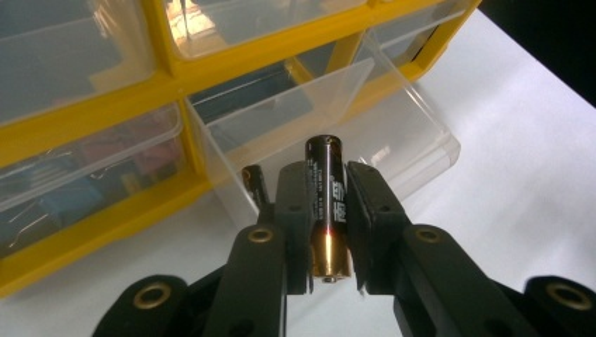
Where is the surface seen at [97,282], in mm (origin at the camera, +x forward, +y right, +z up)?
(192, -127, -73)

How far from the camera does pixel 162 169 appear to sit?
0.20m

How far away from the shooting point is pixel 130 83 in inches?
4.82

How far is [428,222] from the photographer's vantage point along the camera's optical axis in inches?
10.22

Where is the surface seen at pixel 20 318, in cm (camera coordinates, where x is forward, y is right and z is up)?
(17.7, -16.2, -8.7)

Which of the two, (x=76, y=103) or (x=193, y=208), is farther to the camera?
(x=193, y=208)

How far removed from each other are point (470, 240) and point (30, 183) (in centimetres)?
29.6

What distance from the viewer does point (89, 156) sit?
0.13 meters

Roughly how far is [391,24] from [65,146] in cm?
19.5

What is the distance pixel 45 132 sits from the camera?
0.11m

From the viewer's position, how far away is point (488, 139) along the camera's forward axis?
1.037ft

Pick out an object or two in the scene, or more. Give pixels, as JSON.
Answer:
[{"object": "clear drawer", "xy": [364, 120]}]

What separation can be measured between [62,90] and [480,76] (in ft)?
1.30

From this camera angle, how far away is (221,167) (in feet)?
0.49

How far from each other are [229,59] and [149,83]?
37mm

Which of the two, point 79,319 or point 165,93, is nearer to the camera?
point 165,93

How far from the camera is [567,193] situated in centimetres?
30.5

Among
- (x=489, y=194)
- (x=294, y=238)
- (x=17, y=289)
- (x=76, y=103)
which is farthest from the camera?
(x=489, y=194)
